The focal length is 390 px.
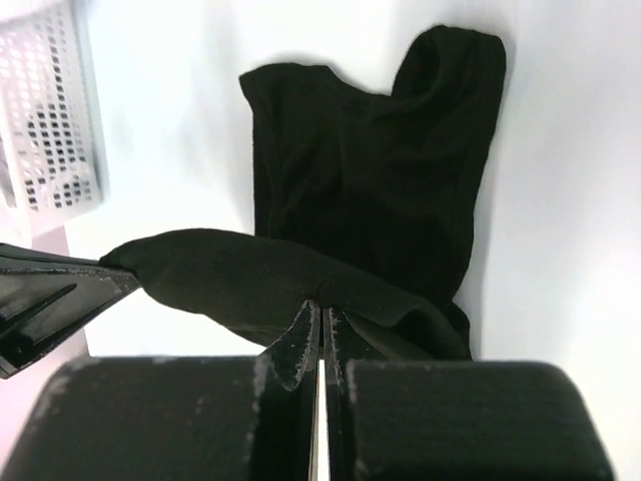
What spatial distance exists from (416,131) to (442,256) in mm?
91

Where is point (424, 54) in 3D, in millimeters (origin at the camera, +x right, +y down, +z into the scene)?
(68, -133, 245)

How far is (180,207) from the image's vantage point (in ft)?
1.468

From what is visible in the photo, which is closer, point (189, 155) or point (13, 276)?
point (13, 276)

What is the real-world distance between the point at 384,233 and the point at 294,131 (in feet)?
0.376

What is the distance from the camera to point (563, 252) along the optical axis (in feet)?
0.769

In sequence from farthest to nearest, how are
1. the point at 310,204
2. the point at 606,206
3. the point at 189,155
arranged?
the point at 189,155 > the point at 310,204 > the point at 606,206

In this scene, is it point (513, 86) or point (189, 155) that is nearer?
point (513, 86)

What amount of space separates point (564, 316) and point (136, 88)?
1.587ft

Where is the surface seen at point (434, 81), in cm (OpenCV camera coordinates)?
(7.4, -11.4, 24.3)

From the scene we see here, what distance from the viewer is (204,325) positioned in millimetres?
479

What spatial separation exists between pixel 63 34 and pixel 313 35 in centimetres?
34.7

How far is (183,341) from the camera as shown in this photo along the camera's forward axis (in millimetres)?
520

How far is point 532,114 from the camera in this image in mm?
223

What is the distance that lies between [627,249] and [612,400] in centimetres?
10.1

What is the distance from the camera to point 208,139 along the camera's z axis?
1.281ft

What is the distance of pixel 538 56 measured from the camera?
0.213 meters

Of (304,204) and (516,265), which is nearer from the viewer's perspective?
(516,265)

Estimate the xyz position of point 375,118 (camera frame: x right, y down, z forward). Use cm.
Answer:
(3.8, -9.7, 26.7)

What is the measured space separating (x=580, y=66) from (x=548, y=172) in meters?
0.060

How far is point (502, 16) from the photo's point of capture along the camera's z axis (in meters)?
0.218

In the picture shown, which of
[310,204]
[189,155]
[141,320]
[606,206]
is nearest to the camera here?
[606,206]

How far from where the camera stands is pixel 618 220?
0.701 ft
